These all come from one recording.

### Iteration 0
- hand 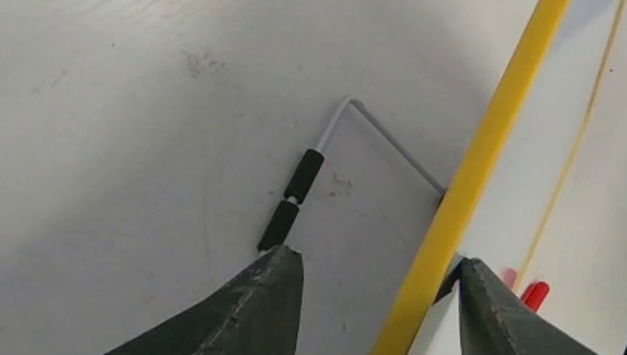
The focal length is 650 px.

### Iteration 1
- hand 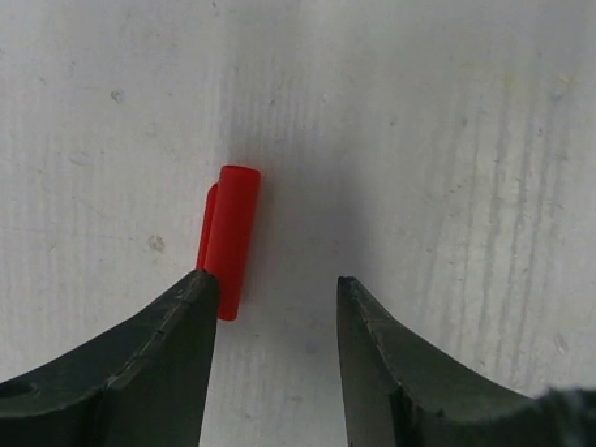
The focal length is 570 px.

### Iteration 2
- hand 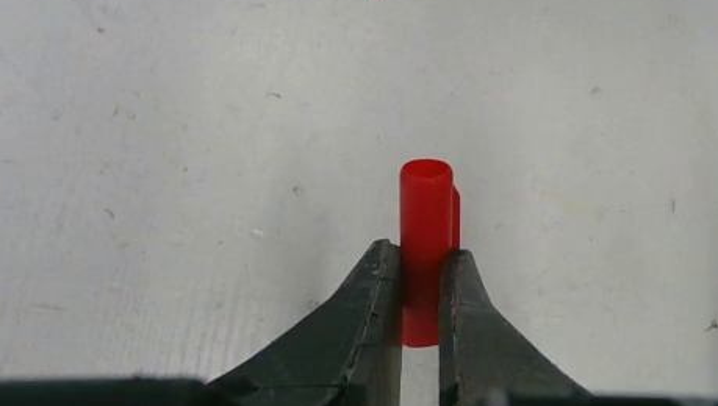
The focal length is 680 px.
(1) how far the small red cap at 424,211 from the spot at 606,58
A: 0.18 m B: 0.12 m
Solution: A
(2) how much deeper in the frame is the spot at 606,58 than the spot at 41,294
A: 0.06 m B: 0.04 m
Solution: B
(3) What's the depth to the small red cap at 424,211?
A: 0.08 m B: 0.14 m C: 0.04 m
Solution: B
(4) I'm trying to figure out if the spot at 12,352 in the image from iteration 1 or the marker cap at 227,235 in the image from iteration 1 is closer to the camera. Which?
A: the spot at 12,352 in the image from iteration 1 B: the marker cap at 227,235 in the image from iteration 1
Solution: B
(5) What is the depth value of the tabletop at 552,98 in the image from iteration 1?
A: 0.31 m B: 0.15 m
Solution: B
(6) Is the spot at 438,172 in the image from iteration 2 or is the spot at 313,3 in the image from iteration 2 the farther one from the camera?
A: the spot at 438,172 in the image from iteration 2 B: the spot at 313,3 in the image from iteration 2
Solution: B
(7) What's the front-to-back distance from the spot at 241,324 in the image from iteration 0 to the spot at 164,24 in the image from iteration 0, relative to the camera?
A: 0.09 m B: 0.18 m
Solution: B
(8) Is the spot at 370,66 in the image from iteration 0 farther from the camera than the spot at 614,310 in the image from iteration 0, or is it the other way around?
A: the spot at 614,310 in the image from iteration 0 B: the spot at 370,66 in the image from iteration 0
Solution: A
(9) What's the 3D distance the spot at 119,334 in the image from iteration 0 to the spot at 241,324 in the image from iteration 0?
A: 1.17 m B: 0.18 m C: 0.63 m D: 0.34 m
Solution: B
